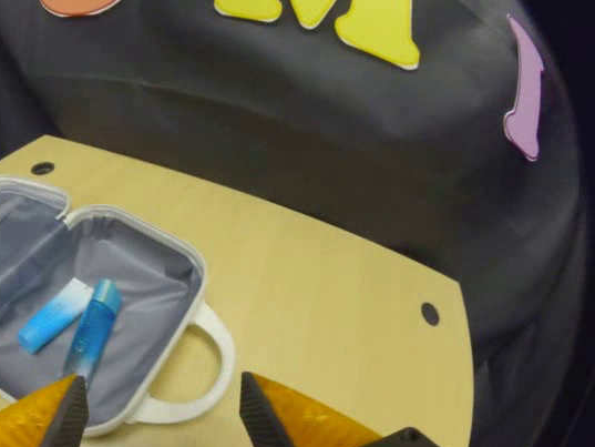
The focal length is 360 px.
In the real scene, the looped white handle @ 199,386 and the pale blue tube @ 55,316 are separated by 19.9 centimeters, point to point.
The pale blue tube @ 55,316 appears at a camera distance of 32.7 centimeters.
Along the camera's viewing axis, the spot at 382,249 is 66.0 centimeters out.
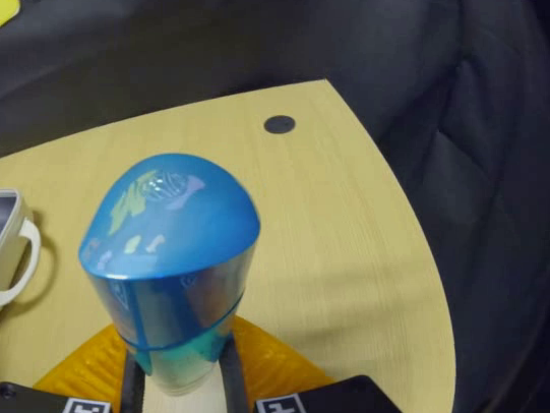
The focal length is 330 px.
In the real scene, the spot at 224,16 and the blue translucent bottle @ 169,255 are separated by 57.1 centimeters, point to point.
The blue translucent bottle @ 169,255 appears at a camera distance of 6.6 centimeters.
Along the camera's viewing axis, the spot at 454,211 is 82.0 centimeters out.
